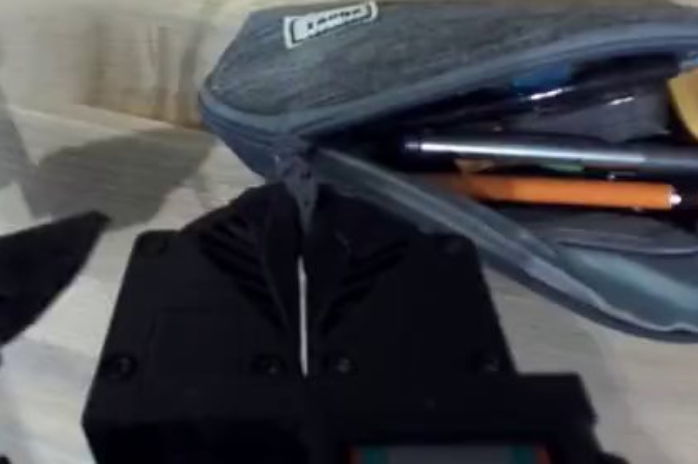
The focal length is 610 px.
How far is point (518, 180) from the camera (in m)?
0.25
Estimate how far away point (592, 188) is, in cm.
24.5
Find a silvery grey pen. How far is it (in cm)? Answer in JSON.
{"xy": [542, 152], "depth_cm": 24.0}
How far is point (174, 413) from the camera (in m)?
0.11
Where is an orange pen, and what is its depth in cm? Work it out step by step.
Location: (577, 192)
Opposite edges: (443, 185), (679, 198)
Span in the image = sqrt((679 - 443)^2 + (198 - 185)^2) = 236 px
Physical span ≈ 9.1 cm
Distance = focal length * physical span / span in the image = 610 * 9.1 / 236 = 23.5 cm
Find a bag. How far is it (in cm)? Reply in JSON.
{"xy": [458, 49], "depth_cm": 18.9}
